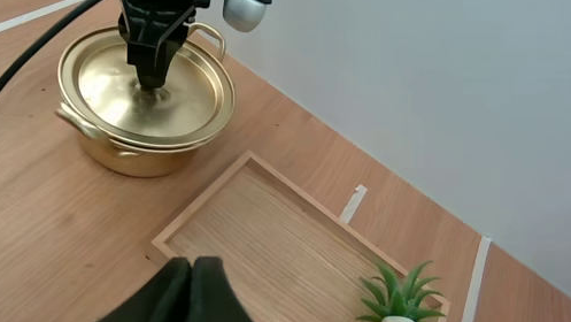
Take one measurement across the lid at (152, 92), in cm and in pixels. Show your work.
Real size ~ 16.5 cm
Opposite edges: (58, 73), (232, 108)
Size in pixels = sqrt((232 - 58)**2 + (108 - 73)**2) = 177 px
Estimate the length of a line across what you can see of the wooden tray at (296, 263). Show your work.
Real size ~ 18.9 cm
Opposite edges: (194, 201), (358, 314)
Size in pixels = sqrt((358 - 194)**2 + (314 - 201)**2) = 199 px
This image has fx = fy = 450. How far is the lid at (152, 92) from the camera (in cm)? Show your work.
Depth = focal length * real size / size in pixels = 450 * 16.5 / 177 = 41.9 cm
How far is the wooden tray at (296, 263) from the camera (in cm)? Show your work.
Depth = focal length * real size / size in pixels = 450 * 18.9 / 199 = 42.7 cm
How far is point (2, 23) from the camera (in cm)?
51.8
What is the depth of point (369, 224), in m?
0.51
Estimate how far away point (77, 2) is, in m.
0.59
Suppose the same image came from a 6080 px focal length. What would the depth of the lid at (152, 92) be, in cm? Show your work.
Depth = focal length * real size / size in pixels = 6080 * 16.5 / 177 = 566.8 cm
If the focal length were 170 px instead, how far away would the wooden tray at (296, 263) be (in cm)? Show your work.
Depth = focal length * real size / size in pixels = 170 * 18.9 / 199 = 16.1 cm
